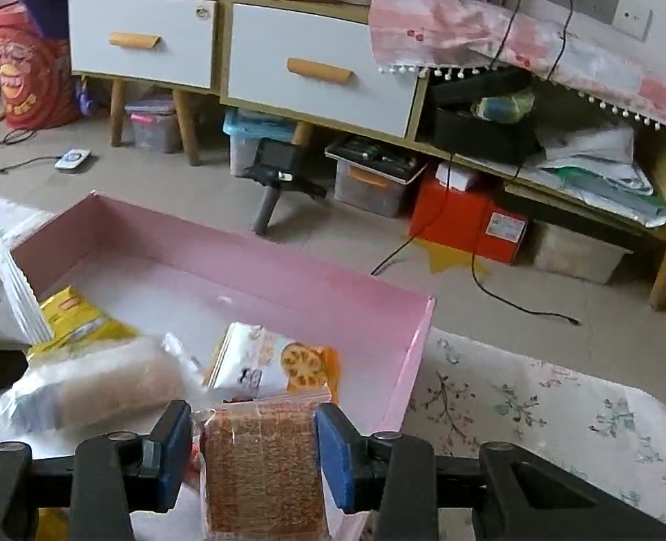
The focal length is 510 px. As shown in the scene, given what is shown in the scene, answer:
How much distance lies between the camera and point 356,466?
9.6 centimetres

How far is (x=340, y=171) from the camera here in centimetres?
104.7

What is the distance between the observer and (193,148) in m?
1.10

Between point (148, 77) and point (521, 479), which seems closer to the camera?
point (521, 479)

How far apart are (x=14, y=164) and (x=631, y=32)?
1.46 metres

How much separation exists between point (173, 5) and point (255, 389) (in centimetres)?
88.1

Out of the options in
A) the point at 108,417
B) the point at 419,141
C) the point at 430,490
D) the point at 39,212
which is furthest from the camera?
the point at 419,141

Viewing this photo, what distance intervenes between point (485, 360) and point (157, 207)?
81.7 cm

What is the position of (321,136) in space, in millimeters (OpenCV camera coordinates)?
(-19, -275, 1032)

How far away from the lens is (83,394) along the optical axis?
0.23 m

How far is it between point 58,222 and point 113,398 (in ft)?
0.48

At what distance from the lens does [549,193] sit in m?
0.90

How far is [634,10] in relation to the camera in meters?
0.88

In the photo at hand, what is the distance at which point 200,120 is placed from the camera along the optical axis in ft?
3.60

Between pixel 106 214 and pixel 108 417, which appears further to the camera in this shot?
pixel 106 214

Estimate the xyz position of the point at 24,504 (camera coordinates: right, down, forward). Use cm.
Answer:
(-4.9, 3.8, 6.6)

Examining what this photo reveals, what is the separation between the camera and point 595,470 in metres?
0.27

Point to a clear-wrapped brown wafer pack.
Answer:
[262,467]
